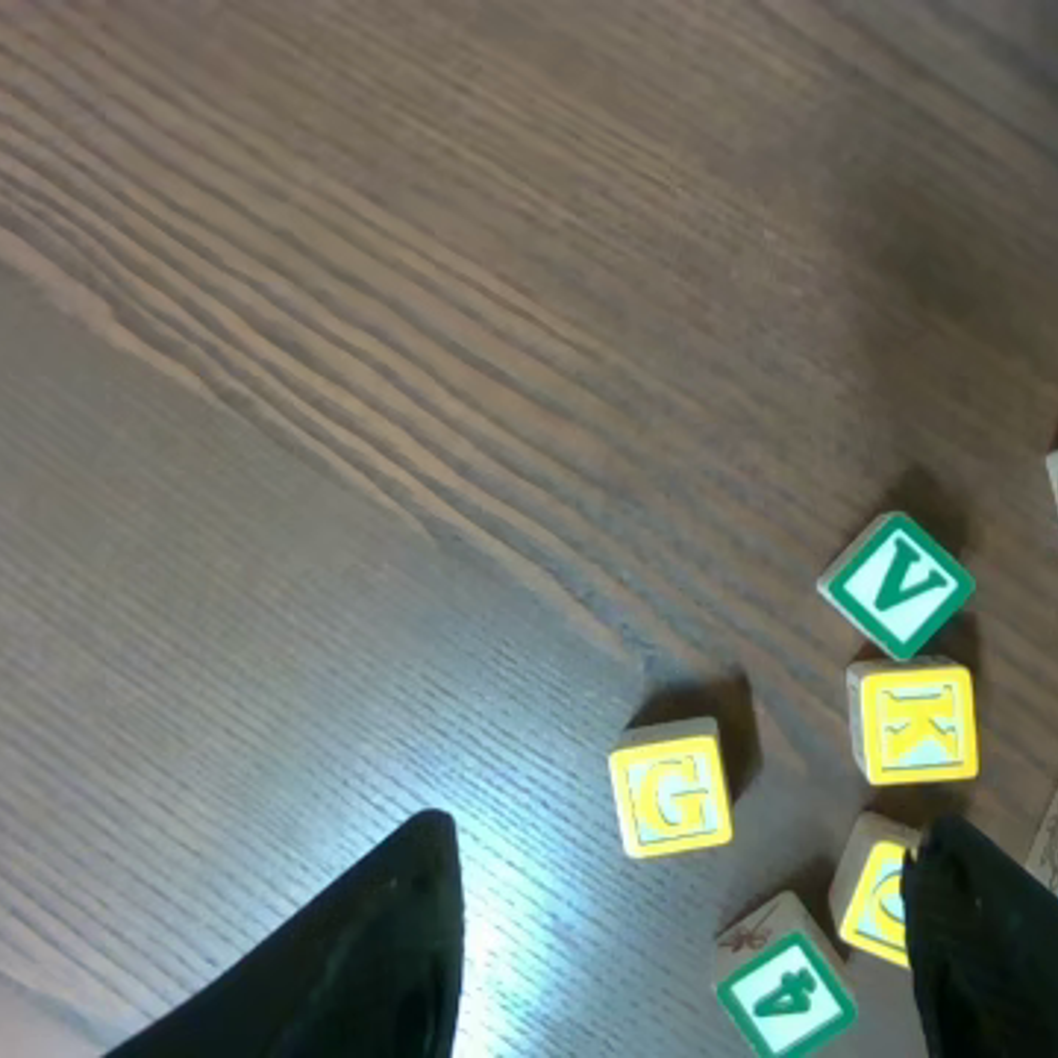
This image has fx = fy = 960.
Prompt: Does the width of the yellow-topped end cube @ (665,759) exceed 0.07 meters?
Response: Nope

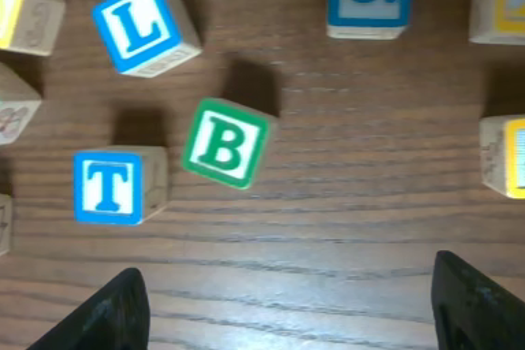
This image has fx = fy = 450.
Prompt: Does the width of the green-topped cube @ (231,130) exceed 0.02 meters?
Response: Yep

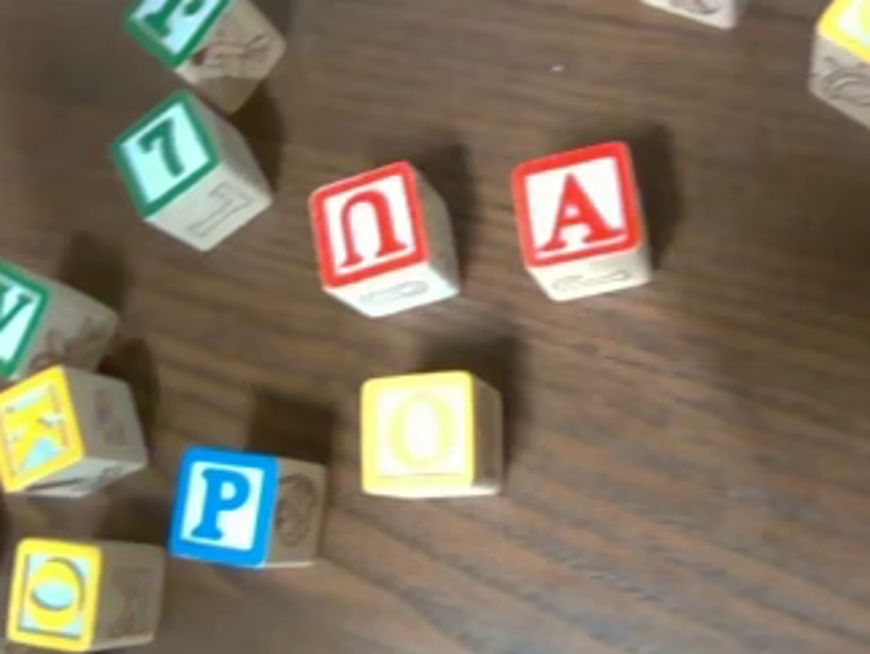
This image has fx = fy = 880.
Prompt: Does the width of the yellow cube @ (433,412) exceed 0.05 meters?
Response: Nope

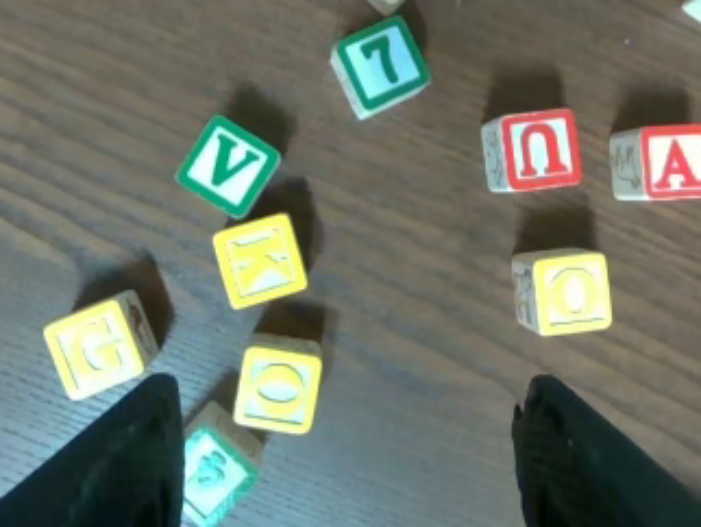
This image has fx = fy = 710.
Prompt: Does the width of the green cube @ (231,164) exceed 0.02 meters?
Response: Yep

